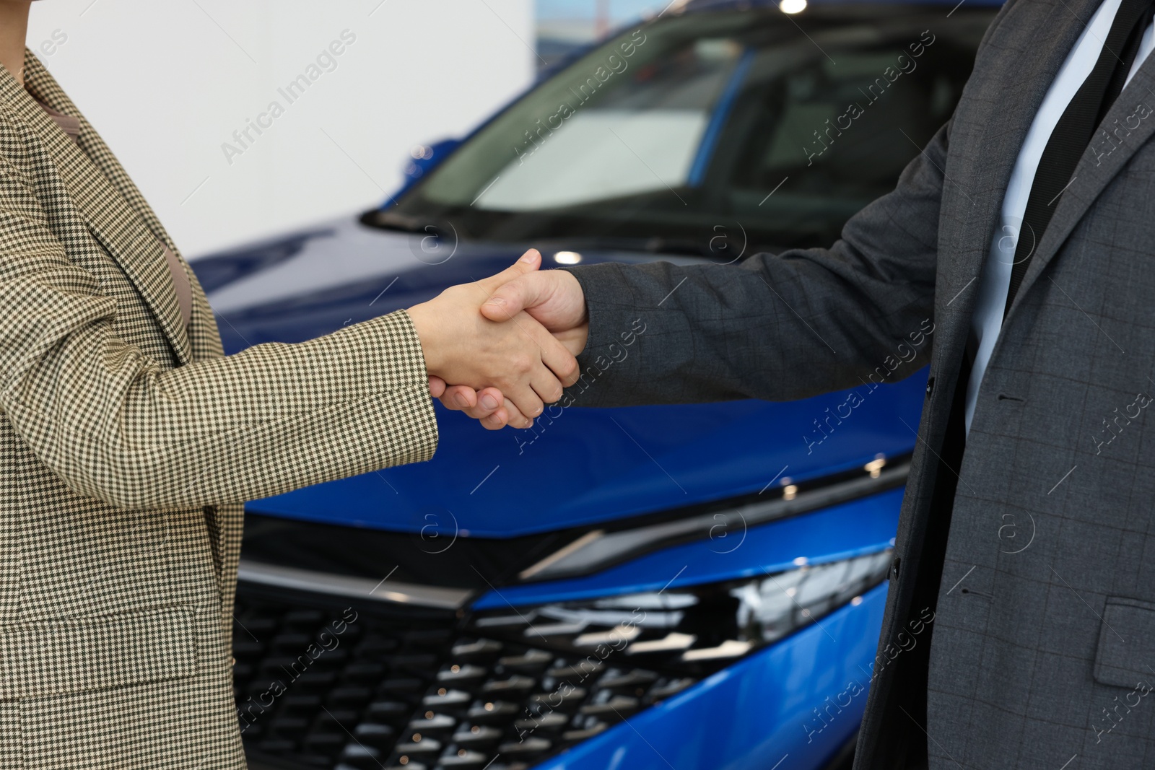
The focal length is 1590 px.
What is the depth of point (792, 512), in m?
1.568
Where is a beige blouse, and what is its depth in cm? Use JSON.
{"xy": [167, 253], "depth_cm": 130.5}
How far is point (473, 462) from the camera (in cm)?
159.1
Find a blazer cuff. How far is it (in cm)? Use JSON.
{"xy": [409, 380], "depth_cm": 121.6}
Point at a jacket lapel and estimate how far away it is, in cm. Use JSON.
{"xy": [102, 198], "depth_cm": 122.8}
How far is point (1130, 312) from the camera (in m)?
1.207
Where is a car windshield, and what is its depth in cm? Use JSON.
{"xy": [709, 130], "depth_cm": 239.3}
